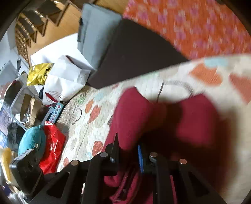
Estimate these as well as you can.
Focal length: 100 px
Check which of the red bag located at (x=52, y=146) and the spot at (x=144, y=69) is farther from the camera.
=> the red bag located at (x=52, y=146)
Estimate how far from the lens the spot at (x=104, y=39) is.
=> 0.329 m
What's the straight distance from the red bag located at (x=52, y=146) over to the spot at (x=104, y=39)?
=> 0.655 m
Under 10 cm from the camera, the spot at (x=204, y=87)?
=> no
